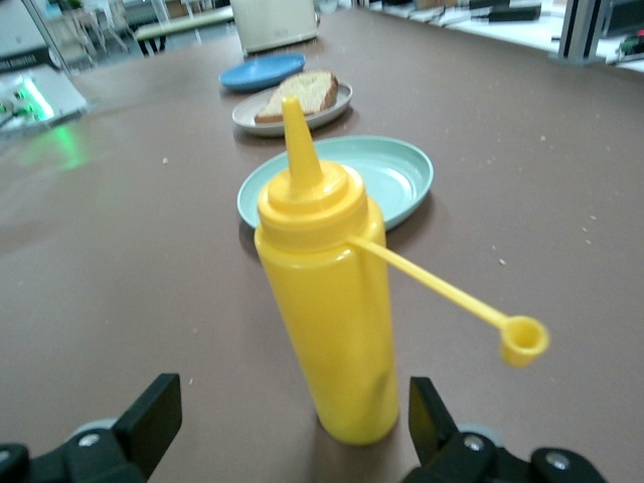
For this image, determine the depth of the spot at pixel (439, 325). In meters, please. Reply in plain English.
Seen from the camera, the spot at pixel (439, 325) lies at a depth of 0.262 m.
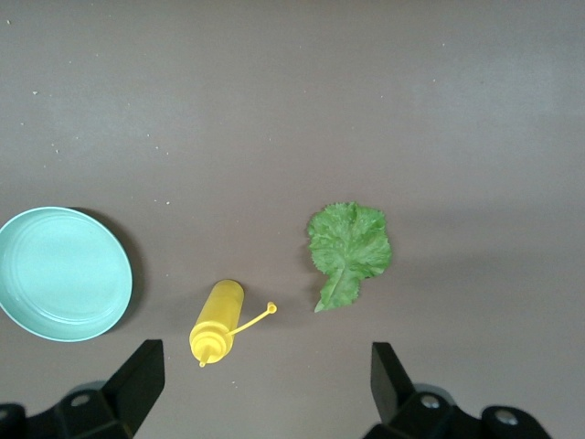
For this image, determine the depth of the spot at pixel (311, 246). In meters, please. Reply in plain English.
Seen from the camera, the spot at pixel (311, 246) lies at a depth of 0.500 m.
